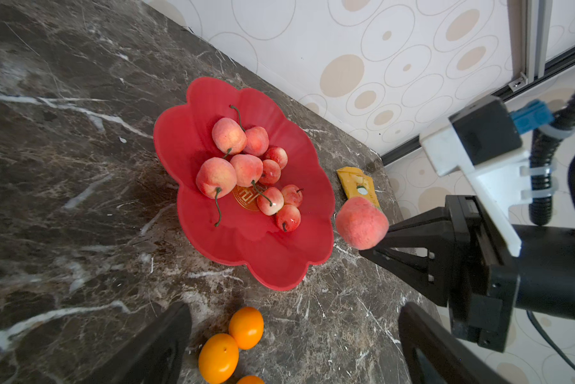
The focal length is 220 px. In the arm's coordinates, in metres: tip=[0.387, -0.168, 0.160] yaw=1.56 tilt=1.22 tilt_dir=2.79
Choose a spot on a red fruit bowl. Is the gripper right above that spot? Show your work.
Red fruit bowl: pixel (278, 255)
Going straight down, the gripper lands at: (176, 334)
Offset right in the picture ≈ 0.089 m
Offset up in the picture ≈ 0.079 m
Picture right, in the arm's axes = (cos(yaw), sin(yaw)) = (cos(1.56), sin(1.56)) = (0.011, 1.000)
Picture up, in the arm's axes = (-sin(yaw), cos(yaw)) = (-1.000, 0.011)
Move = offset right * picture right + offset up * picture up = 0.089 * (0.011, 1.000) + 0.079 * (-1.000, 0.011) = (-0.078, 0.090) m
Goal = tip + move = (0.387, -0.168) + (-0.078, 0.090) = (0.309, -0.078) m
Length of the move = sqrt((-0.078)^2 + 0.090^2) = 0.119 m
Lined up (within 0.02 m)? 0.119 >= 0.02, so no
